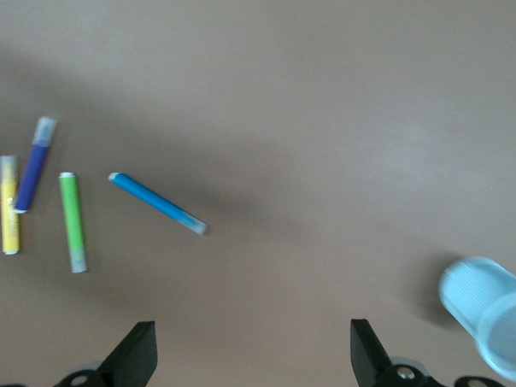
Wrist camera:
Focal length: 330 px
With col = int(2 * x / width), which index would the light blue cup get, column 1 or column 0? column 1
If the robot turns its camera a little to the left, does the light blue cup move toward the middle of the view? no
